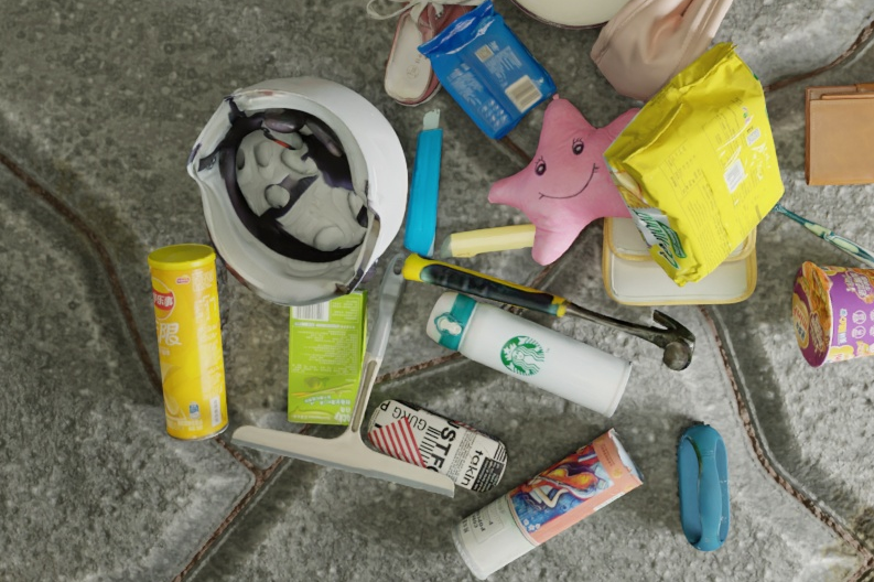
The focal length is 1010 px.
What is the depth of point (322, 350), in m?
1.15
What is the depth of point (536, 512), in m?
1.10
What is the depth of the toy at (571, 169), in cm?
108.2
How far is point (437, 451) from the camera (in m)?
1.11
